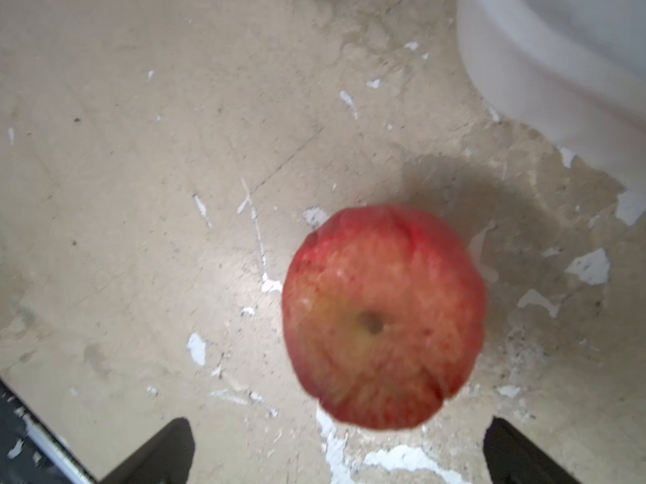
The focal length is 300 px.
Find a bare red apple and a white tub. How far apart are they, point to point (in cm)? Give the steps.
Bare red apple: pixel (385, 288), depth: about 7.9 cm
White tub: pixel (580, 88), depth: about 6.2 cm
Gap across the image: about 5.5 cm
Depth gap = 7.9 - 6.2 = 1.7 cm
Distance = sqrt(gap across the image^2 + depth gap^2) = sqrt(5.5^2 + 1.7^2) = 5.8 cm
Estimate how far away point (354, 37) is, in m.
0.131
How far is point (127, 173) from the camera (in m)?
0.165
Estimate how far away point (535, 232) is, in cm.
12.5
